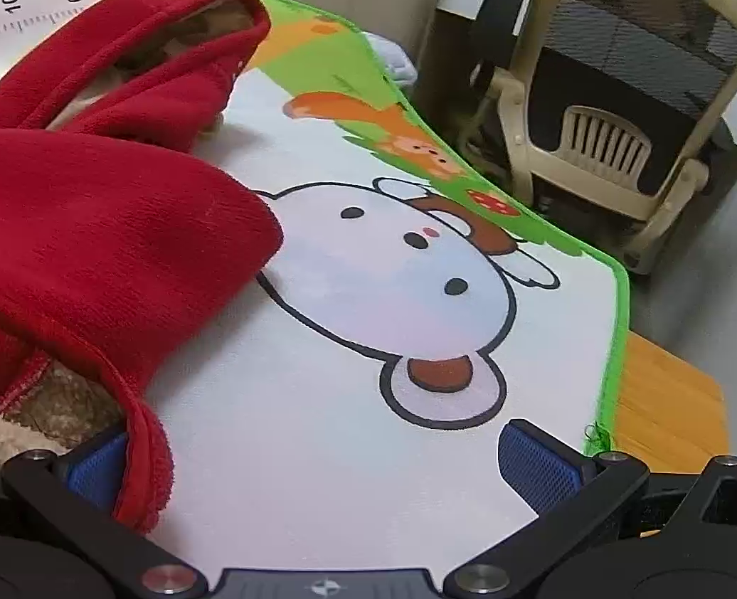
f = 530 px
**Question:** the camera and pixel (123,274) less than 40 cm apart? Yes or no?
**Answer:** yes

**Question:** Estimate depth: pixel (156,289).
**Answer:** 18.4 cm

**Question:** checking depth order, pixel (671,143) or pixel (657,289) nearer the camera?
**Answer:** pixel (671,143)

